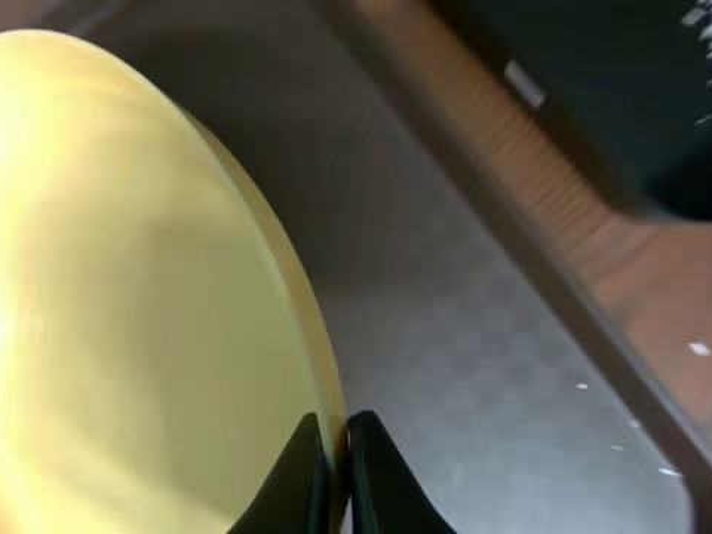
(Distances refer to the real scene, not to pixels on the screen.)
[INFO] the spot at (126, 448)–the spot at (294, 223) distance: 12 centimeters
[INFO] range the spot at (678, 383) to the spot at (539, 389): 6 centimeters
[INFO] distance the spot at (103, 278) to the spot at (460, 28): 20 centimeters
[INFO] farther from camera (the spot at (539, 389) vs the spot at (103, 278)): the spot at (539, 389)
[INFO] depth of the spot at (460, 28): 24 centimeters
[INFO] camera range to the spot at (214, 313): 14 centimeters
